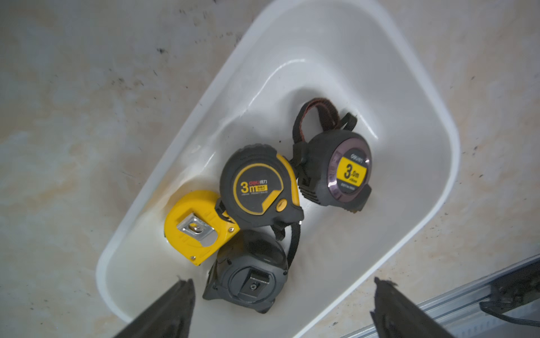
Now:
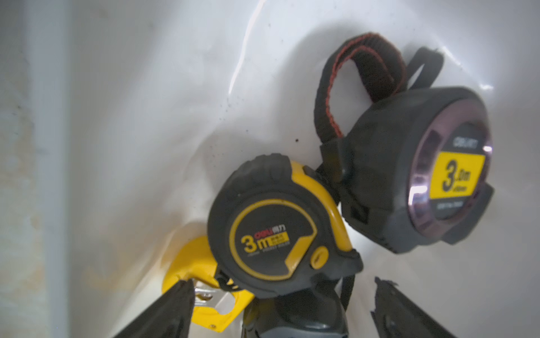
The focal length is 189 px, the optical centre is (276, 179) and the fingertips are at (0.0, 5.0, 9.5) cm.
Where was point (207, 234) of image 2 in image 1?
[220, 176]
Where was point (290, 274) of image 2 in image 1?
[263, 212]
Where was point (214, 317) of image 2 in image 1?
[197, 250]
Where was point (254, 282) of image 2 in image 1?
[240, 214]
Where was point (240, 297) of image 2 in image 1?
[221, 235]
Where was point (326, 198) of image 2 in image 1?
[291, 172]
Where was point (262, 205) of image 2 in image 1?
[257, 166]
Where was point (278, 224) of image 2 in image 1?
[263, 179]
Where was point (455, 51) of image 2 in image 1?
[366, 119]
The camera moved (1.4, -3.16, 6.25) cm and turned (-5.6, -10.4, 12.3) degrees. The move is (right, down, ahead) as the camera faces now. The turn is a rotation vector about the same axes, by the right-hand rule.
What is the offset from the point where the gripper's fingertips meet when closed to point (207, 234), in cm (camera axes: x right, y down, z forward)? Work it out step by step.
In image 1: (220, 176)
Lens distortion: small
With the camera's turn undone = (220, 176) rotated by (5.6, 10.4, -12.3) degrees = (254, 166)
Parallax in y = 166 − 234 = -68 px
Pixels from centre = 166 − 179 = -13 px
Depth = (focal length × move down − pixels from centre × move ahead) / parallax = (189 × (-3.16) − (-13) × 6.25) / (-68) = (-597.24 − (-81.25)) / (-68) = -515.99 / (-68) = 7.6 cm
Right of the camera = (x − centre x) × depth / focal length = (207 − 276) × 7.6 / 189 = -2.8 cm
Down from the camera = (y − centre y) × depth / focal length = (234 − 179) × 7.6 / 189 = 2.2 cm
From the fingertips = (right, down, depth) − fingertips = (-2.8, 2.2, 7.6) − (0.0, 5.0, 9.5) = (-2.8, -2.8, -1.9) cm
Between the fingers? no
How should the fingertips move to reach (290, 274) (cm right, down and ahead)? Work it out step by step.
In image 1: (263, 212)
Lens distortion: small
With the camera's turn undone = (263, 212) rotated by (5.6, 10.4, -12.3) degrees = (302, 192)
Parallax in y = 192 − 274 = -82 px
Pixels from centre = 192 − 179 = 13 px
Depth = (focal length × move down − pixels from centre × move ahead) / parallax = (189 × (-3.16) − 13 × 6.25) / (-82) = (-597.24 − 81.25) / (-82) = -678.49 / (-82) = 8.3 cm
Right of the camera ≈ 0.6 cm
Down from the camera ≈ 3.9 cm
From the fingertips = (right, down, depth) − fingertips = (0.6, 3.9, 8.3) − (0.0, 5.0, 9.5) = (0.6, -1.1, -1.2) cm
Between the fingers? maybe
